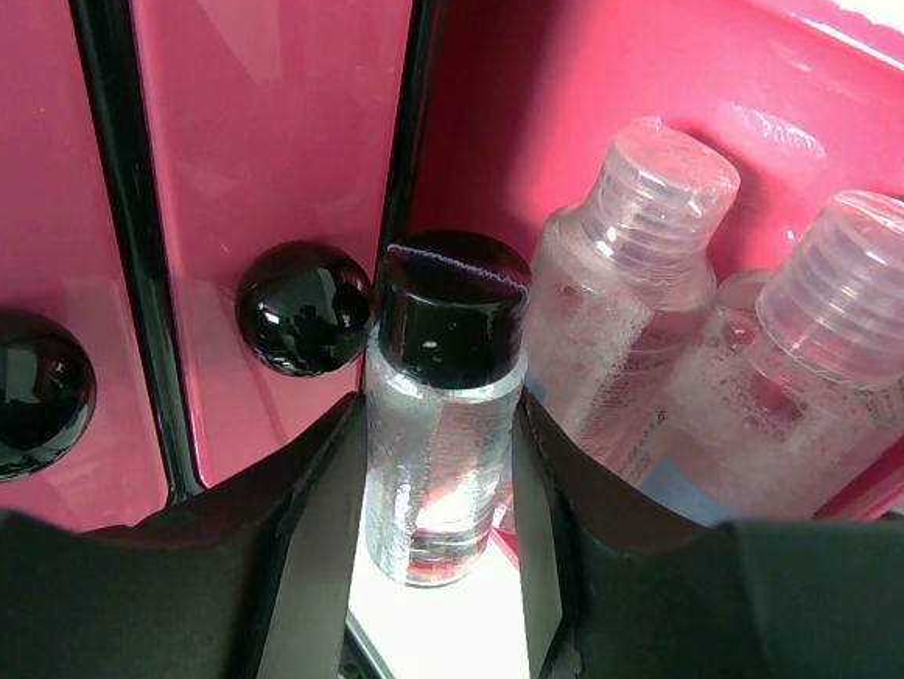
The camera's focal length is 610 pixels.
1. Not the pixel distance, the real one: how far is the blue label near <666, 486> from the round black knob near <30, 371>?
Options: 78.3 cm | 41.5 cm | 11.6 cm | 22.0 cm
11.6 cm
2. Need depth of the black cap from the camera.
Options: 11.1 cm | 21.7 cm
11.1 cm
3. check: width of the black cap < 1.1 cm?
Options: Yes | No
No
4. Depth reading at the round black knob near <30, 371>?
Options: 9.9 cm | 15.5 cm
9.9 cm
